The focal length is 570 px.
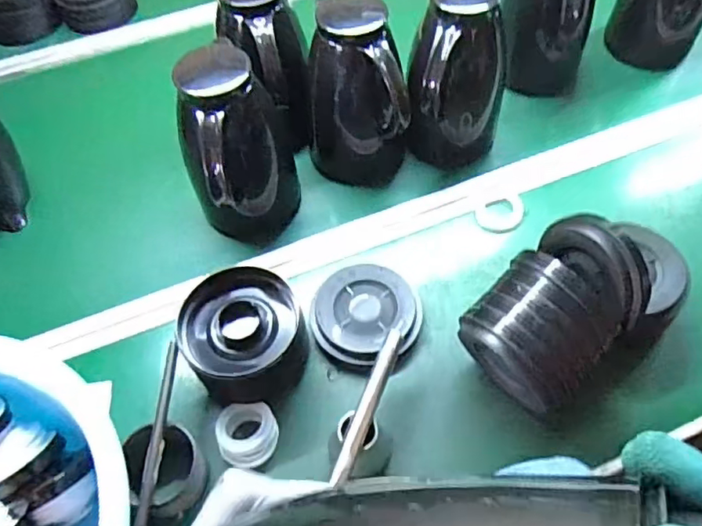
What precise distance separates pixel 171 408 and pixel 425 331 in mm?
276

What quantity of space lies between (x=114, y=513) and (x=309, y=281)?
0.323m

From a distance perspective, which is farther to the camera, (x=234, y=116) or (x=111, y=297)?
(x=111, y=297)

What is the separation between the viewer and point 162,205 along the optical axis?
818 millimetres

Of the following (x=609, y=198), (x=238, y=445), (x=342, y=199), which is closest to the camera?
(x=238, y=445)

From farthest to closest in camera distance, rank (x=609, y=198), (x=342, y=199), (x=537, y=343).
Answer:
(x=342, y=199)
(x=609, y=198)
(x=537, y=343)

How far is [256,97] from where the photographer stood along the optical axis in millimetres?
626

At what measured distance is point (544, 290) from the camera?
0.526m

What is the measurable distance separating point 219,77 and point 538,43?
462 mm

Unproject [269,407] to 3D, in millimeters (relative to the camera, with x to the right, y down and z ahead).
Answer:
(-83, 148, 585)

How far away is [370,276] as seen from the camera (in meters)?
0.649

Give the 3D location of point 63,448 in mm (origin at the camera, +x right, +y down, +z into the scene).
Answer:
(-272, 176, 542)

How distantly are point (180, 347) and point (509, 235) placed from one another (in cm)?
41.1

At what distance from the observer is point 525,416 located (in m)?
0.601

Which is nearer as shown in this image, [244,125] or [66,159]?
[244,125]

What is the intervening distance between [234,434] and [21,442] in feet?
0.640

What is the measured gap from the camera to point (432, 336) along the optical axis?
632mm

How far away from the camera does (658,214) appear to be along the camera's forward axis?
71.6cm

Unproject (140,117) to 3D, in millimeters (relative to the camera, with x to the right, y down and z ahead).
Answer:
(-294, -203, 795)

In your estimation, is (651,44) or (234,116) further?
(651,44)

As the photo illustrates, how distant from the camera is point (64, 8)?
0.921 meters

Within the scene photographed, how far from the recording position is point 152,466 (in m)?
0.514

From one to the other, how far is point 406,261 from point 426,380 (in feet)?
0.511
